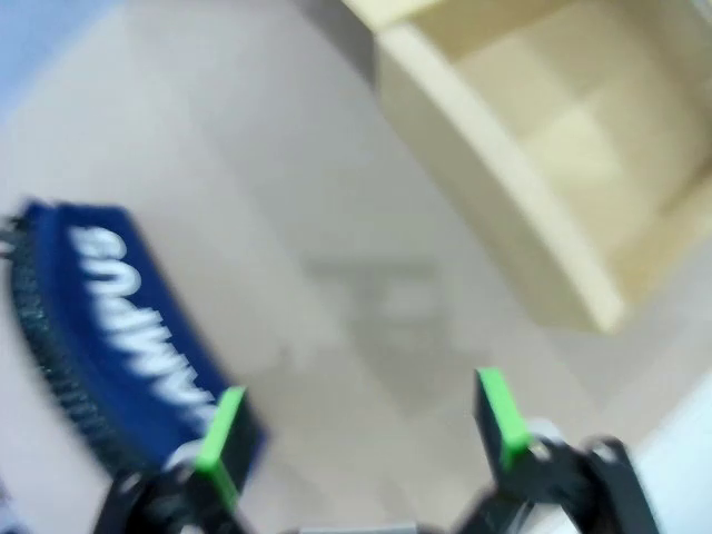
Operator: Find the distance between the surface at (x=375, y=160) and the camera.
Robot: ~0.263m
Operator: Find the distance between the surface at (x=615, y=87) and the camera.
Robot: ~0.258m
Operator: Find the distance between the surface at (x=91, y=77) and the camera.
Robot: ~0.282m
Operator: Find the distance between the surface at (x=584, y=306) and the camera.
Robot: ~0.176m
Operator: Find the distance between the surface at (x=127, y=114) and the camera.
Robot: ~0.275m
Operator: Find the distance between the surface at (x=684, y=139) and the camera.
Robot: ~0.251m
